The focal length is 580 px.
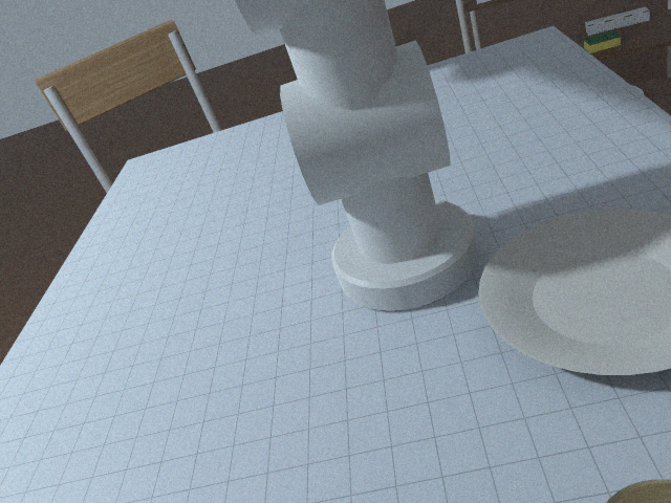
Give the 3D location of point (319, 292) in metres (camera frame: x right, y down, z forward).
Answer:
(-0.016, 0.042, 0.589)

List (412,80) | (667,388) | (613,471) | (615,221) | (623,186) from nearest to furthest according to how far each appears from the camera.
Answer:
1. (613,471)
2. (667,388)
3. (412,80)
4. (615,221)
5. (623,186)

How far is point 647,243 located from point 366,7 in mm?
302

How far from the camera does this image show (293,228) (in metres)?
0.707

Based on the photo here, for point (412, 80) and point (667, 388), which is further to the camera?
point (412, 80)

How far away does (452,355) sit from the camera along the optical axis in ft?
1.537

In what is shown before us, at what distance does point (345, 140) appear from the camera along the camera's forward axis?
1.474 feet

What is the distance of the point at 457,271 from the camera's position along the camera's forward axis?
518 millimetres

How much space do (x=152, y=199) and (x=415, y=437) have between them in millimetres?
642

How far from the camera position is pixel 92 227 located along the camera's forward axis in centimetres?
89.8

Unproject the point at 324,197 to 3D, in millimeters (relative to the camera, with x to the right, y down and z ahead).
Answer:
(-9, -45, 486)

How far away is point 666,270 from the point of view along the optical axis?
1.525 ft

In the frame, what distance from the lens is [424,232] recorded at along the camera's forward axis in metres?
0.520

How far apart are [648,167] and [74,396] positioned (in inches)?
24.36

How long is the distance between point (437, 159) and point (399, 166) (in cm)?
3.1

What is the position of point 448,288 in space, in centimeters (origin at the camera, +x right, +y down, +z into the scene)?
(10.1, 3.3, 52.0)

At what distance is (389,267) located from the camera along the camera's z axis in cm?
52.8

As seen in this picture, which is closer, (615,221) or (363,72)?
(363,72)

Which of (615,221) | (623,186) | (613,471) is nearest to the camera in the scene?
(613,471)

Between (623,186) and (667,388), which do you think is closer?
(667,388)

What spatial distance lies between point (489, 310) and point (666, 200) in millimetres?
216

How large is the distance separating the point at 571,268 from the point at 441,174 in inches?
9.48

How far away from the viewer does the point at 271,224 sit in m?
0.732
